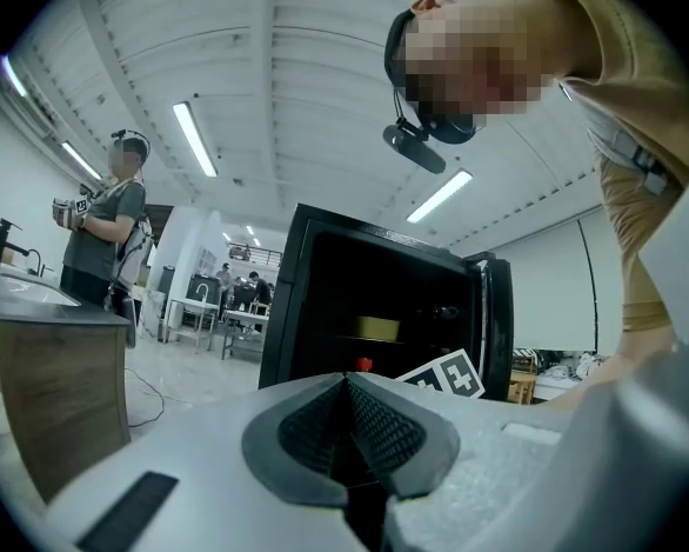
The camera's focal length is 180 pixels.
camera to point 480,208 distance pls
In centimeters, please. Point 480,208 sits about 248.3 centimeters away.
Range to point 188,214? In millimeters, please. I'd say 3109 millimeters.
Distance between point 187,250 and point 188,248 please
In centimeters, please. approx 3.2 centimeters
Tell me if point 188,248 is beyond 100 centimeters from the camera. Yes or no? Yes.
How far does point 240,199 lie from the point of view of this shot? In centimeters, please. Maybe 316.0 centimeters.
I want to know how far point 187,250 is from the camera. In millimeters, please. Close to 2702 millimeters.
